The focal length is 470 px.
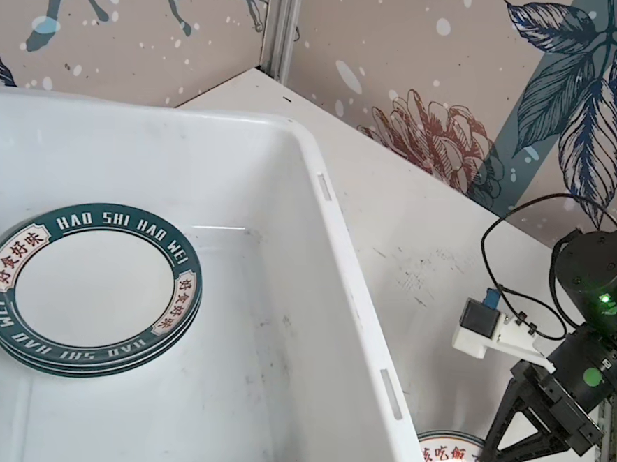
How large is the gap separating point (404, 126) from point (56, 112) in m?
0.551

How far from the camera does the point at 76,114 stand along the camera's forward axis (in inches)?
18.40

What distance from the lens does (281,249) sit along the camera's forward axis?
0.538 m

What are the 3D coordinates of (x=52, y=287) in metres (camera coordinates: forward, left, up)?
(0.485, 0.234, -0.051)

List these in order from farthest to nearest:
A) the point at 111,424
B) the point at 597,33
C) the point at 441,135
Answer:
the point at 441,135 → the point at 597,33 → the point at 111,424

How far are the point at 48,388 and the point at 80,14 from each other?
1.216 ft

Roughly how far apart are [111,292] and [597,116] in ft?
2.195

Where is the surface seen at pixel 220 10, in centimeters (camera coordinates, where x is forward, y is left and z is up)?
(74.9, 12.3, 30.8)

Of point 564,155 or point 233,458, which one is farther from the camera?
point 564,155

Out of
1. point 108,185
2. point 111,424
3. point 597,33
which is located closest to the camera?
point 111,424

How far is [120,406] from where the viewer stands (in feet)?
1.438

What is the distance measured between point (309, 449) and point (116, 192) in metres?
0.314

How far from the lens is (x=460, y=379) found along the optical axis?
0.524 meters

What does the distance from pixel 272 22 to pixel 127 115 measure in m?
0.466

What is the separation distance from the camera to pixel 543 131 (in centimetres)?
70.2

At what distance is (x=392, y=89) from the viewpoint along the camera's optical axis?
2.678ft

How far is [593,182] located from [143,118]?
2.118ft

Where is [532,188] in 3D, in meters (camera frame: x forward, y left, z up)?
(0.761, -0.385, 0.069)

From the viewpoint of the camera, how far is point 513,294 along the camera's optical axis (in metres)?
0.628

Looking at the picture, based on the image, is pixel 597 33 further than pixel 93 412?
Yes

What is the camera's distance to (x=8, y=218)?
0.500 meters

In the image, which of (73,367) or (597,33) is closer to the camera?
(73,367)

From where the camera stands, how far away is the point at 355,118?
2.927 feet
